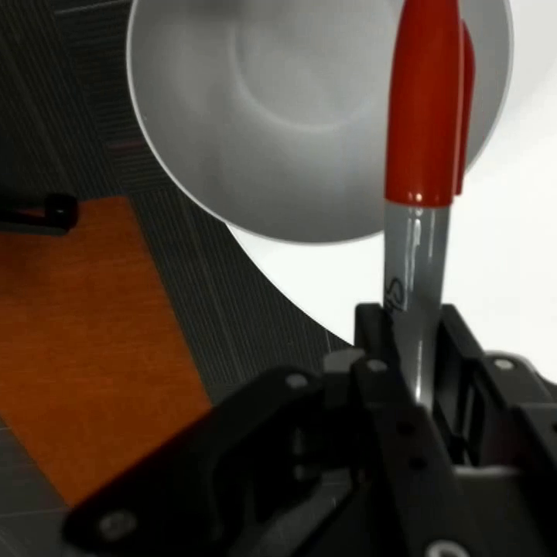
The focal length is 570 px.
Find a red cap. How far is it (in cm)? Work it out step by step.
Position in the image: (429, 101)
Opposite edges: (389, 100), (467, 105)
Size in the image = √((467 - 389)² + (105 - 100)²) = 78 px
Real size ≈ 2.0 cm
Distance from the camera = focal length × real size / size in the image = 570 × 2.0 / 78 = 14.6 cm
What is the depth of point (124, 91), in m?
1.08
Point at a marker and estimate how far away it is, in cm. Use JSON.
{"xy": [432, 51], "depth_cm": 13.7}
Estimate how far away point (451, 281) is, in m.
0.41
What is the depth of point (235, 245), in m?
1.27
